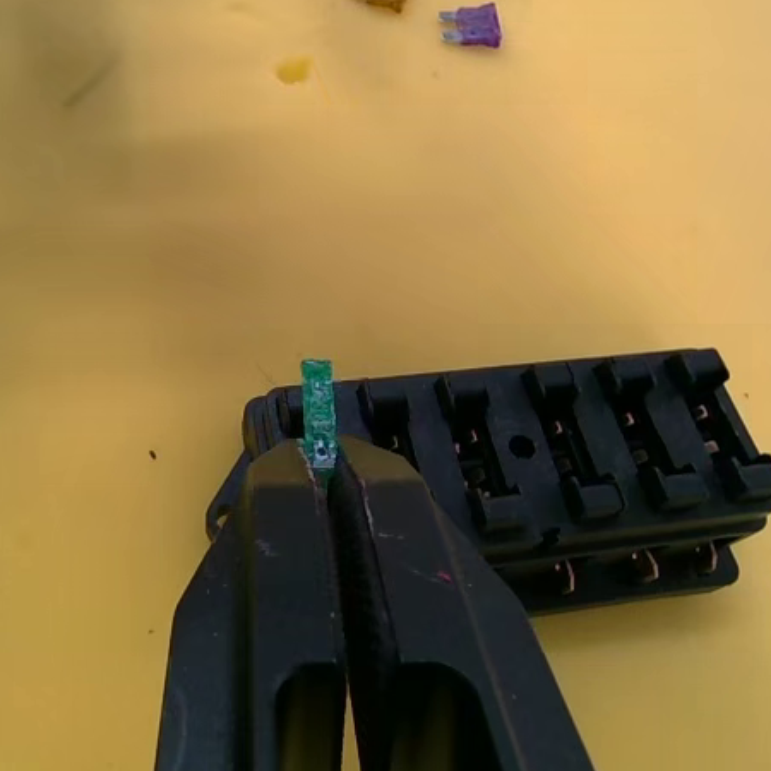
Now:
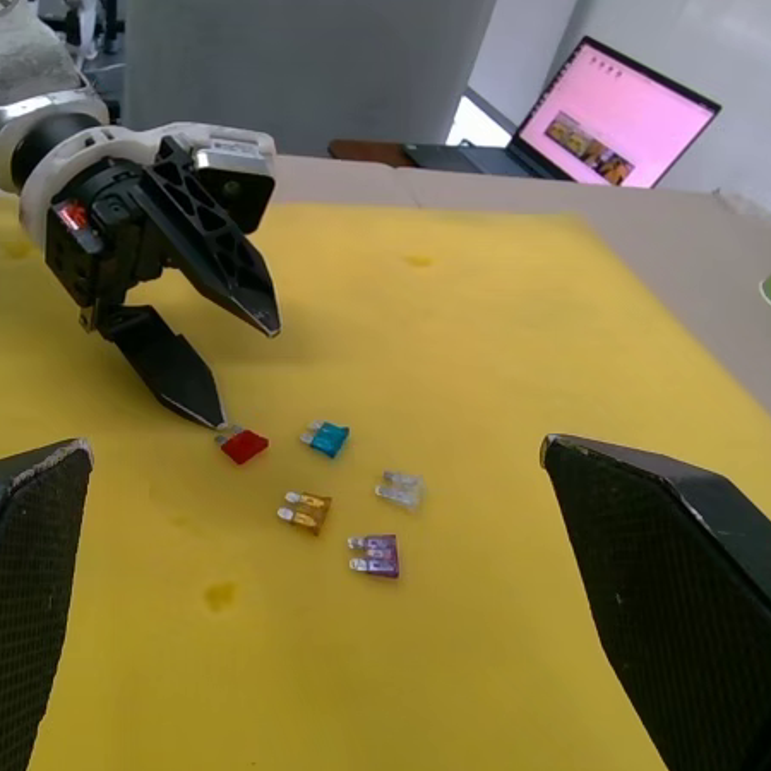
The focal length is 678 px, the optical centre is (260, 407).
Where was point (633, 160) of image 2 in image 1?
out of view
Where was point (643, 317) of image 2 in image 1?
out of view
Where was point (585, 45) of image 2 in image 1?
out of view
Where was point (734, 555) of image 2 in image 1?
on the gripper
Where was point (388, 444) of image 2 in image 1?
out of view
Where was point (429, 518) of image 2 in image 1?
out of view
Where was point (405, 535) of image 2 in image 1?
[510, 8]
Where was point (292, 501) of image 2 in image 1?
out of view
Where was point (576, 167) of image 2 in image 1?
out of view
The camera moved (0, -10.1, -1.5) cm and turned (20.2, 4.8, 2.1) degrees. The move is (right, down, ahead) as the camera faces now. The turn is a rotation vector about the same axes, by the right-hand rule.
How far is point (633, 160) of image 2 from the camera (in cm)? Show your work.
In image 1: out of view, so can't triangulate
Depth ≈ 107.7 cm
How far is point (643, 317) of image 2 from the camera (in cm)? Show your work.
In image 1: out of view, so can't triangulate
Depth ≈ 43.8 cm
